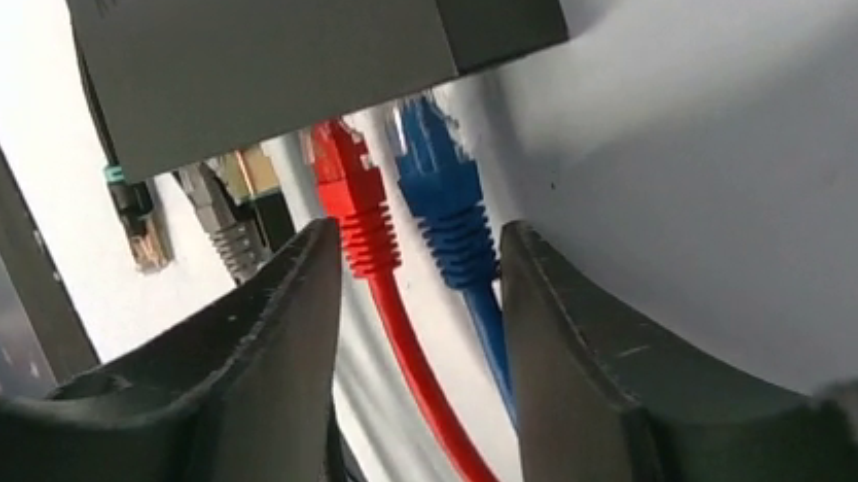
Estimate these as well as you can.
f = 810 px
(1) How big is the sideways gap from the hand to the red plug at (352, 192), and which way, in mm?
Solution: Approximately 14 mm to the left.
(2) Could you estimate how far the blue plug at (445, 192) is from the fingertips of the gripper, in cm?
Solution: Roughly 1.2 cm.
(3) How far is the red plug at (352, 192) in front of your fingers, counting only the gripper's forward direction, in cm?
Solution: Around 1.6 cm to go.
